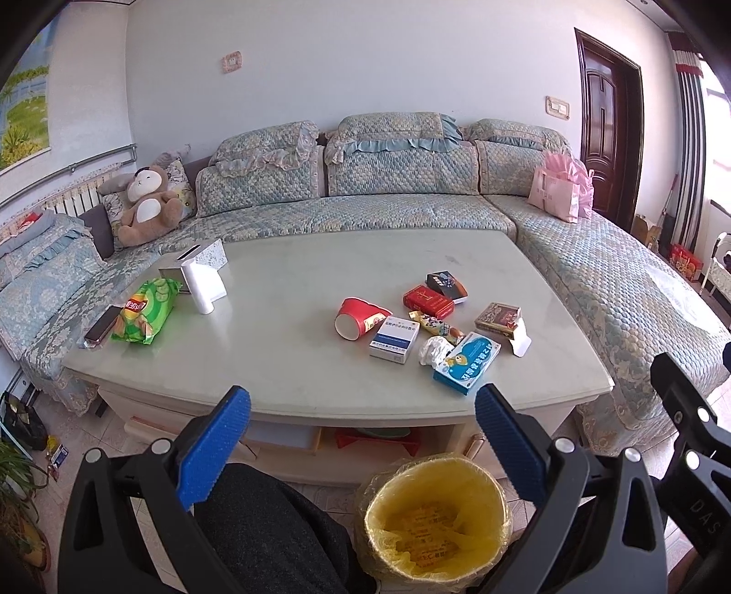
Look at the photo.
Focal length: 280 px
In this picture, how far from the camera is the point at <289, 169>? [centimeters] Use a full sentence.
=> The photo places the point at <289, 169> at a depth of 156.0 centimetres.
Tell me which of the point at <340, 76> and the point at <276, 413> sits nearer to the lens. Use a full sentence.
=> Between the point at <340, 76> and the point at <276, 413>, the one closer to the camera is the point at <276, 413>.
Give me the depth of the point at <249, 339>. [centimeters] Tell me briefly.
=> The point at <249, 339> sits 52.5 centimetres from the camera.
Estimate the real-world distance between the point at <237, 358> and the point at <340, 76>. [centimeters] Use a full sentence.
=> Between the point at <237, 358> and the point at <340, 76>, the distance is 202.0 centimetres.
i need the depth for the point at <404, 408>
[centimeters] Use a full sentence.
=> From the viewpoint of this photo, the point at <404, 408> is 38.1 centimetres away.
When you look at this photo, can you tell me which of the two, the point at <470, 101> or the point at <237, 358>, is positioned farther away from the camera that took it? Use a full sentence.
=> For the point at <470, 101> versus the point at <237, 358>, the deeper object is the point at <470, 101>.
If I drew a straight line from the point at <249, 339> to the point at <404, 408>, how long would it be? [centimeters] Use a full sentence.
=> The distance of the point at <249, 339> from the point at <404, 408> is about 32.8 centimetres.
